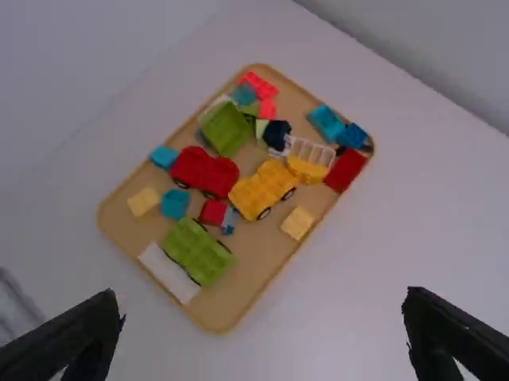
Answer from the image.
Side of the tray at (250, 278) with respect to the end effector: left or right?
Left

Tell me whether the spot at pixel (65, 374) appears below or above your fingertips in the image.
Below

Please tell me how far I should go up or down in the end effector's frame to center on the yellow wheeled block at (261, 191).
120 mm down

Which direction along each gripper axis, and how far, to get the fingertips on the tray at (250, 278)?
15 mm left, 223 mm down and 265 mm forward

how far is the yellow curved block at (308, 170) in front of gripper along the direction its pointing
About 348 mm

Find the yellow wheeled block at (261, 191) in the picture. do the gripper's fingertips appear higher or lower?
Lower

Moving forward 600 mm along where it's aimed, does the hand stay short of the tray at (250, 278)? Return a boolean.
False

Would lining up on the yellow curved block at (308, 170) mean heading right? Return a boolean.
True

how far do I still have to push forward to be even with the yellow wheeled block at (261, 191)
About 329 mm

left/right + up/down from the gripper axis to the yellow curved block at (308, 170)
67 mm right and 95 mm down

